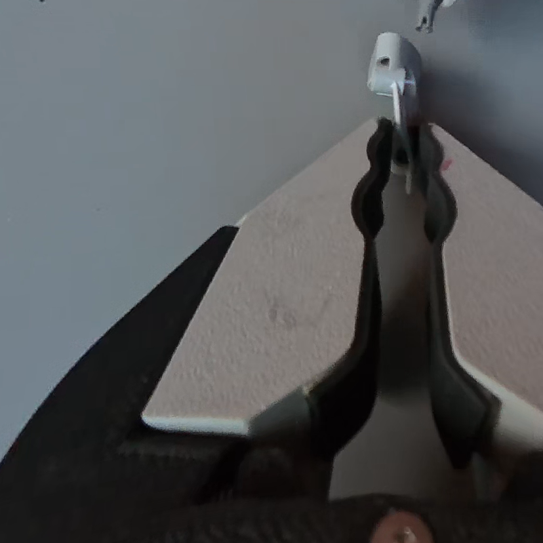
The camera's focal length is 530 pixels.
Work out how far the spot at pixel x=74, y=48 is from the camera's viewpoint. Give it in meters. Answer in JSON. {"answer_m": 0.141}
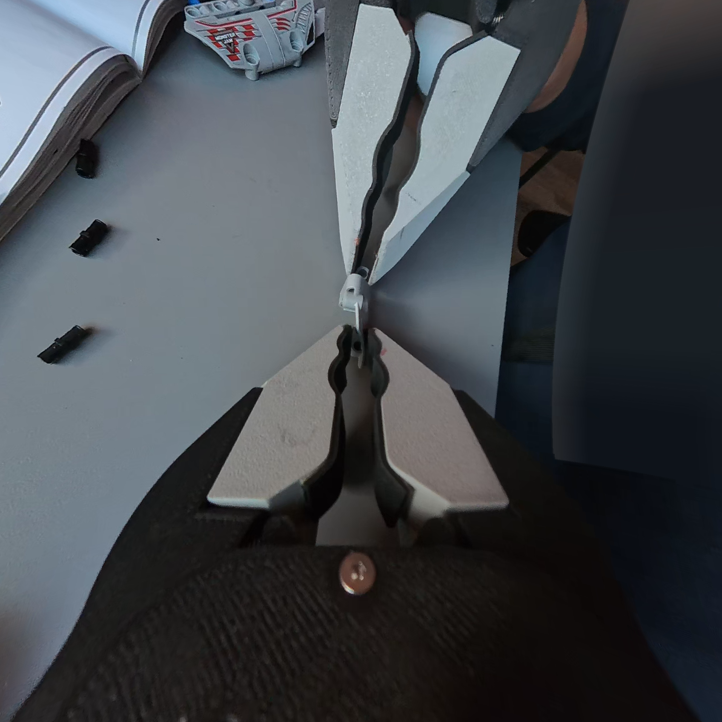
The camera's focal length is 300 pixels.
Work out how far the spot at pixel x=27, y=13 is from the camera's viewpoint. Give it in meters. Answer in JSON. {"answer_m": 0.123}
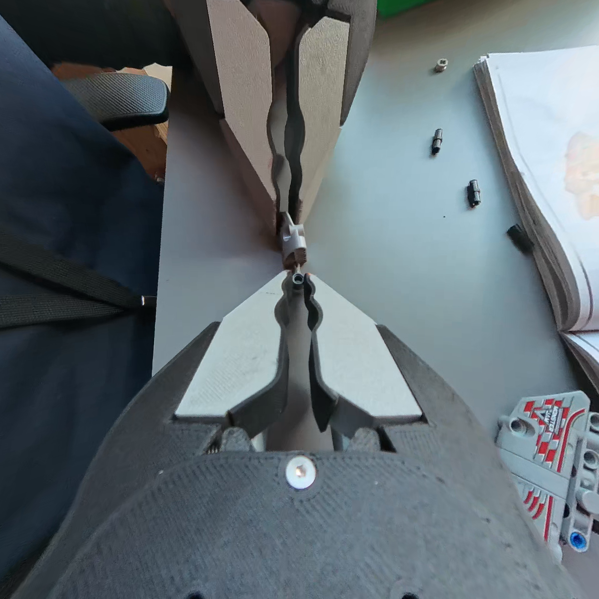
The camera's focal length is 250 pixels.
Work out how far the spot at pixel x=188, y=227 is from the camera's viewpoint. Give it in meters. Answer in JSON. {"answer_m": 0.178}
